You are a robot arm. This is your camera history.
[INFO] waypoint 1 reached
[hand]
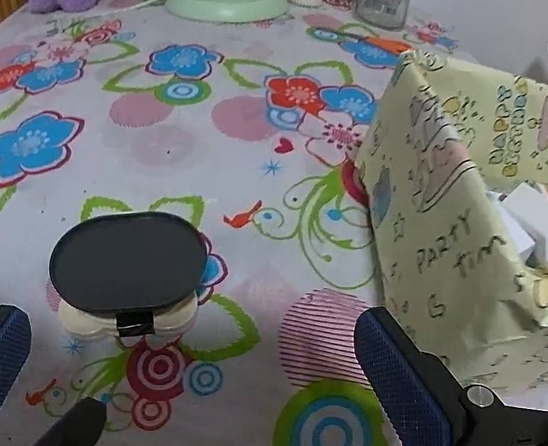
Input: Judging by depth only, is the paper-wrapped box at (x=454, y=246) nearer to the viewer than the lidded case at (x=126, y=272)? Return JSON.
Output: {"value": true}
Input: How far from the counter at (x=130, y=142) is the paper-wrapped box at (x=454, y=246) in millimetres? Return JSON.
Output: {"value_mm": 229}
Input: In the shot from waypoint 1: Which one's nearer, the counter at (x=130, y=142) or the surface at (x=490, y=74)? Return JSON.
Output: {"value": "surface at (x=490, y=74)"}
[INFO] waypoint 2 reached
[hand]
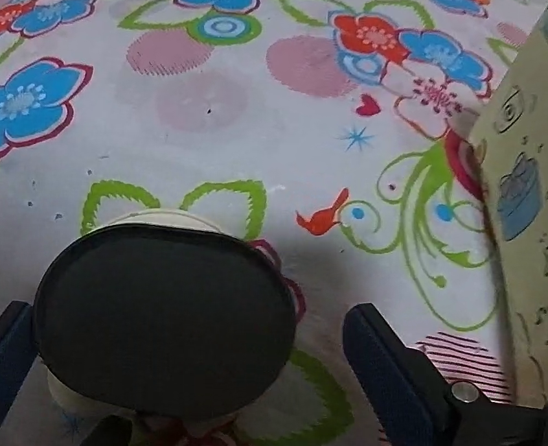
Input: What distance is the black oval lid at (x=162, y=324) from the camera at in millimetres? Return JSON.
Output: {"value_mm": 101}
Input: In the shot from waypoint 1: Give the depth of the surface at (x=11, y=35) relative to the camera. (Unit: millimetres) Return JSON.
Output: {"value_mm": 409}
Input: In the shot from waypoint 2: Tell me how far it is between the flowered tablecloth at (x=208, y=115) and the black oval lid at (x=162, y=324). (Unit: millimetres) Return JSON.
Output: {"value_mm": 118}
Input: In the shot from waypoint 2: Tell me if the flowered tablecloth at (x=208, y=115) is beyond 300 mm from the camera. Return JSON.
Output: {"value": false}
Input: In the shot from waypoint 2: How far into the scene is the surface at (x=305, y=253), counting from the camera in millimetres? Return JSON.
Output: {"value_mm": 150}
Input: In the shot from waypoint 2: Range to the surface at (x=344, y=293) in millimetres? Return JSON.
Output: {"value_mm": 143}
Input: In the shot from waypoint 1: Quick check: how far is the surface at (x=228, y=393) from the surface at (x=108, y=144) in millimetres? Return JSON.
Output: {"value_mm": 196}
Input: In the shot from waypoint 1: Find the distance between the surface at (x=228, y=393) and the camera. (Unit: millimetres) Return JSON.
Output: {"value_mm": 166}
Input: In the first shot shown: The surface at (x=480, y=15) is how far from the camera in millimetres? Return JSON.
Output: {"value_mm": 613}
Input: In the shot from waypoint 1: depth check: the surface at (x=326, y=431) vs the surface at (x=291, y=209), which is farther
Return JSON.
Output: {"value": "surface at (x=291, y=209)"}
